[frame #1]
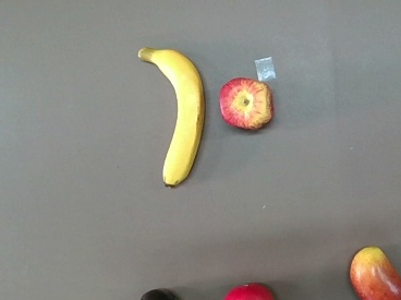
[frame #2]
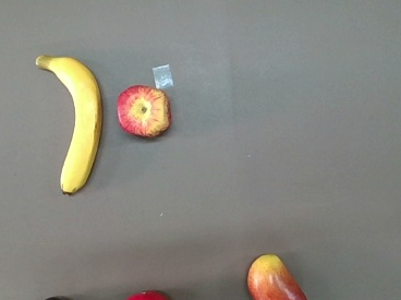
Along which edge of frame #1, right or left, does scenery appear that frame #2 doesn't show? Left
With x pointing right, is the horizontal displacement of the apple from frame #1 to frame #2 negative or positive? Negative
